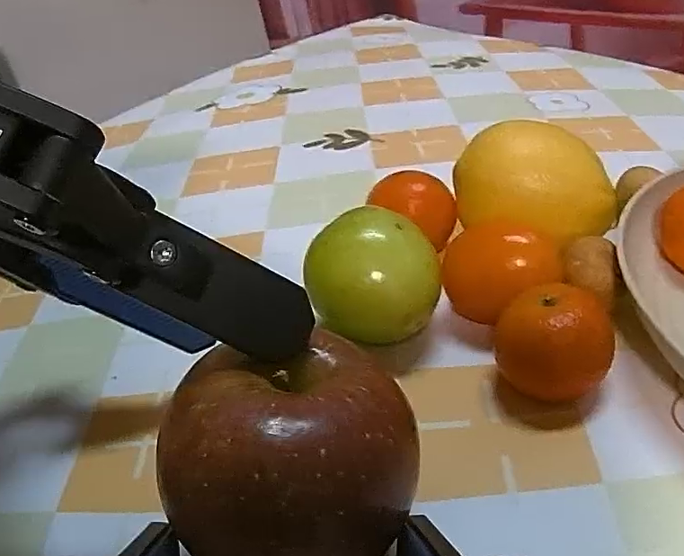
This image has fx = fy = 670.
In this image, the depth of pixel [302, 172] is roughly 0.371 m.
In this image, the depth of pixel [304, 136] is roughly 0.417 m.
In this image, the depth of pixel [331, 106] is roughly 0.461 m.
